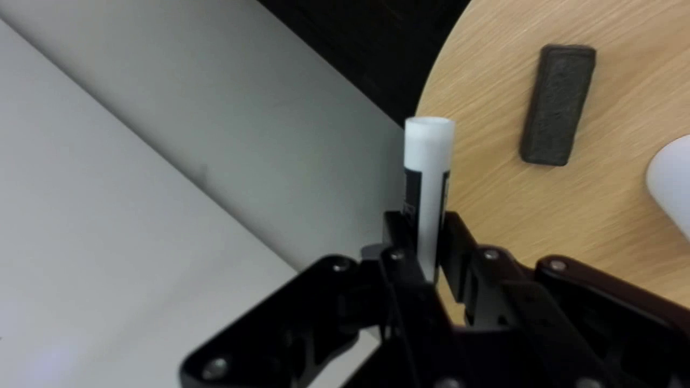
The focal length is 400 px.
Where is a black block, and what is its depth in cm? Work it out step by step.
Pixel: (558, 105)
Opposite edges: (544, 165), (570, 44)
Span in the image = √((570 − 544)² + (165 − 44)²) = 124 px
Physical span ≈ 12.9 cm
Depth = focal length × physical span / span in the image = 400 × 12.9 / 124 = 41.6 cm
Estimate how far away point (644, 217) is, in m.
0.469
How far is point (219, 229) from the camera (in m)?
0.474
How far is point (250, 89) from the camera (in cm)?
77.6
